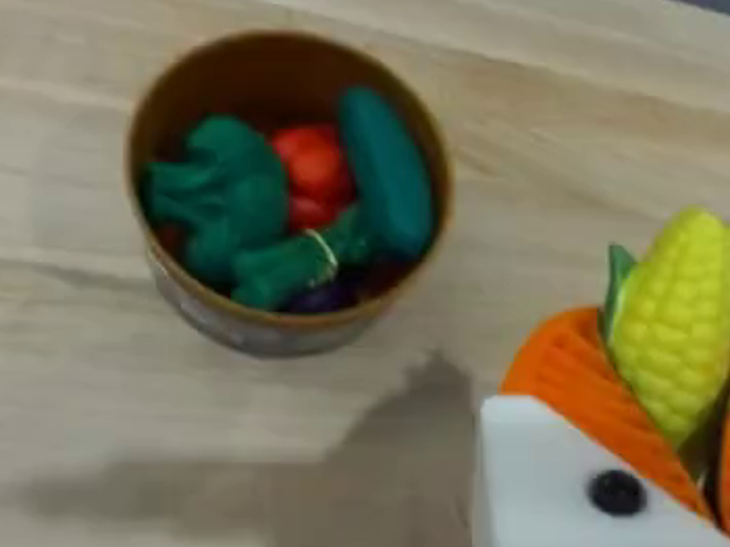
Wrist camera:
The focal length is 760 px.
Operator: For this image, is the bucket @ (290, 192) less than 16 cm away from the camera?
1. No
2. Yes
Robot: 1.
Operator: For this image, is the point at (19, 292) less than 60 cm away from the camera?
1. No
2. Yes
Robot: 2.
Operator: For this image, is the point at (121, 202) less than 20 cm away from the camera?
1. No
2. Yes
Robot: 1.
